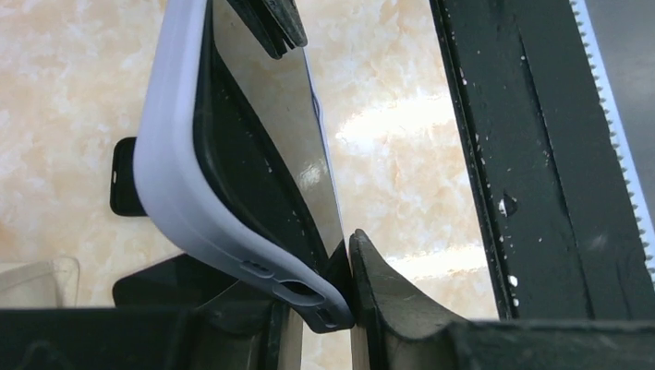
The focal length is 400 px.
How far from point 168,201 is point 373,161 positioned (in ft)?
1.02

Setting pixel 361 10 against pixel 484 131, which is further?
pixel 361 10

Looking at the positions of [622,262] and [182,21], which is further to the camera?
[622,262]

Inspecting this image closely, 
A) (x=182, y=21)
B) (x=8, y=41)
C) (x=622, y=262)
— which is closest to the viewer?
(x=182, y=21)

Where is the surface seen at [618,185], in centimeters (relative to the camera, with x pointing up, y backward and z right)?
(-0.1, -34.6, 25.3)

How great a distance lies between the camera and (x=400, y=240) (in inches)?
13.99

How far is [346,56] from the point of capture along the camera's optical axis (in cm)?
38.9

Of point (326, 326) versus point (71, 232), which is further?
point (71, 232)

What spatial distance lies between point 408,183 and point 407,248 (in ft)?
0.19

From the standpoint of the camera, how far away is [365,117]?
37.7 centimetres

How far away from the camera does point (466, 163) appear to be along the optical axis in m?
0.36

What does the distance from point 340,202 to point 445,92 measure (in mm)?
144

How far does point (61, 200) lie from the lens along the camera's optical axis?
14.97 inches

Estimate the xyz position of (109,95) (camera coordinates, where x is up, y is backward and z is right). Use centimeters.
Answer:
(9.0, -39.7, -21.9)

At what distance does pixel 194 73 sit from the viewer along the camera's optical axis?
0.247 feet

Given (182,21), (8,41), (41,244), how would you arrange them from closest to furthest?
1. (182,21)
2. (41,244)
3. (8,41)

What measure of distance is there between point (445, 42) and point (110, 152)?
34.3 cm

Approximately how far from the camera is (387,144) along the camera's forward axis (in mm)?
372

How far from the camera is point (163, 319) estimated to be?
0.04 m

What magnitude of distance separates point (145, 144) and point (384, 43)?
35.8cm

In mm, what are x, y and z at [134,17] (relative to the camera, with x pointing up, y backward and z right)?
(173, -411, -200)

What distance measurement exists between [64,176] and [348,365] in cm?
32.3

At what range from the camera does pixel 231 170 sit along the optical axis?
0.07 m
